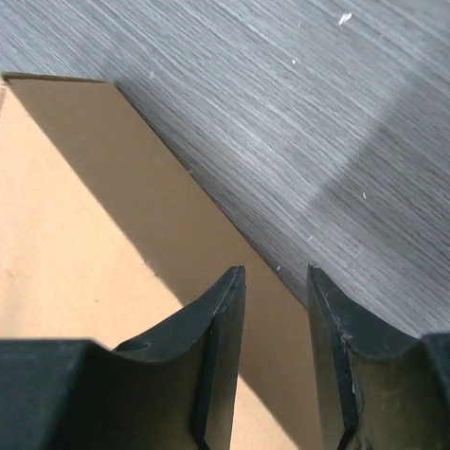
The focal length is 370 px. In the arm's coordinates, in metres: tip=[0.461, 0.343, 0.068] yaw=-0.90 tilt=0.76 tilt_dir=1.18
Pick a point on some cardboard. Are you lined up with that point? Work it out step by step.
Cardboard: pixel (103, 237)
Going straight down, the gripper lands at: (313, 242)
Gap right in the picture ~ -0.081 m
Gap up in the picture ~ 0.008 m
Picture right, in the arm's axes = (cos(yaw), sin(yaw)) = (cos(-0.90), sin(-0.90)) = (0.622, -0.783)
Picture up, in the arm's axes = (-sin(yaw), cos(yaw)) = (0.783, 0.622)
Move = gap right * picture right + gap up * picture up = -0.081 * (0.622, -0.783) + 0.008 * (0.783, 0.622) = (-0.044, 0.068) m
Goal = tip + move = (0.461, 0.343) + (-0.044, 0.068) = (0.417, 0.411) m
Length of the move = sqrt((-0.044)**2 + 0.068**2) = 0.081 m
Lined up (within 0.02 m)? 0.081 >= 0.02, so no
